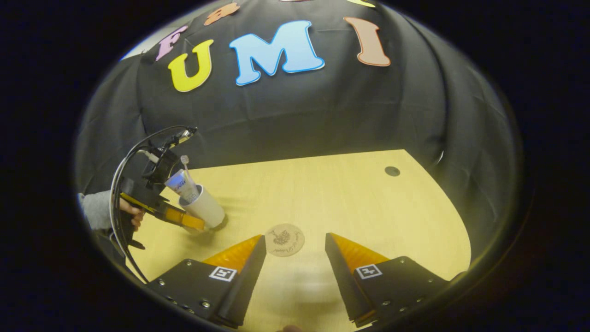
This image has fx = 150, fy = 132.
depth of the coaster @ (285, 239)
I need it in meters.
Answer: 0.295
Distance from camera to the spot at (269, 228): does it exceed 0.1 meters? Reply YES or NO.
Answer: YES
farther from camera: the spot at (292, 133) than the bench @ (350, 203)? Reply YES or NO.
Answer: YES
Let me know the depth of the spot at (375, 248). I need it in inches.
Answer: 9.3
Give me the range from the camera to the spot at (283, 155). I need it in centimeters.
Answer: 66.5
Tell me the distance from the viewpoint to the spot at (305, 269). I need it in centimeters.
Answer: 22.8
